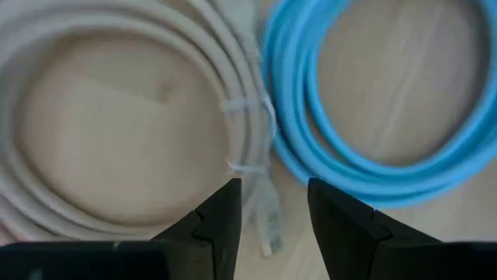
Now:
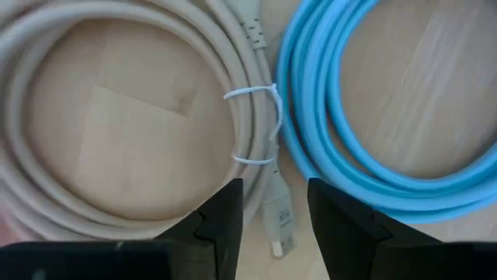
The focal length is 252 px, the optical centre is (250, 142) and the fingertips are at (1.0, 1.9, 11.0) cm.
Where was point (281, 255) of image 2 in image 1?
[270, 255]
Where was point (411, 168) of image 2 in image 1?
[384, 156]
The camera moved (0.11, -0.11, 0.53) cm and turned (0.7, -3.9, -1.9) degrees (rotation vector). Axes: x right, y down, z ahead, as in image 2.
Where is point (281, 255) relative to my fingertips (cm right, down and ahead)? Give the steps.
Match in image 1: (270, 255)
Lens distortion: small
Without the rotation = (270, 255) rotated by (-0.7, 3.9, 1.9) degrees = (284, 260)
Disparity in y = 260 − 255 = 5 px, too small to triangulate
Depth ≈ 14.0 cm
Right of the camera = (x − centre x) × depth ÷ focal length = (281 − 250) × 14.0 ÷ 252 = 1.7 cm
Down from the camera = (y − centre y) × depth ÷ focal length = (255 − 142) × 14.0 ÷ 252 = 6.3 cm
From the fingertips = (right, down, depth) − fingertips = (1.7, 6.3, 14.0) − (1.0, 1.9, 11.0) = (0.7, 4.4, 3.0) cm
Between the fingers? no
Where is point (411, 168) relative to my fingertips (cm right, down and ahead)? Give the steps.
Match in image 1: (384, 156)
Lens distortion: small
Without the rotation = (384, 156) rotated by (-0.7, 3.9, 1.9) degrees = (406, 165)
Disparity in x = 406 − 411 = -5 px, too small to triangulate
Depth ≈ 14.1 cm
Right of the camera = (x − centre x) × depth ÷ focal length = (411 − 250) × 14.1 ÷ 252 = 9.0 cm
Down from the camera = (y − centre y) × depth ÷ focal length = (168 − 142) × 14.1 ÷ 252 = 1.5 cm
From the fingertips = (right, down, depth) − fingertips = (9.0, 1.5, 14.1) − (1.0, 1.9, 11.0) = (8.0, -0.4, 3.1) cm
Between the fingers? no
